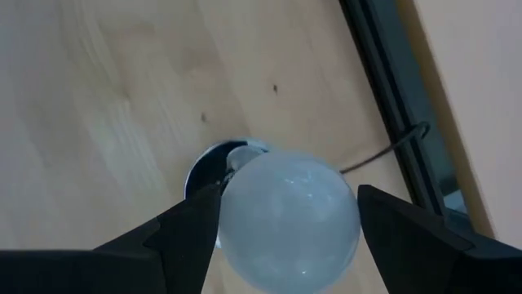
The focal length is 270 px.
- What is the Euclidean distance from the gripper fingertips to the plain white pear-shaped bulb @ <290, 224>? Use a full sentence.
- Measured at the fingertips, my distance to the plain white pear-shaped bulb @ <290, 224> is 0.015 metres.
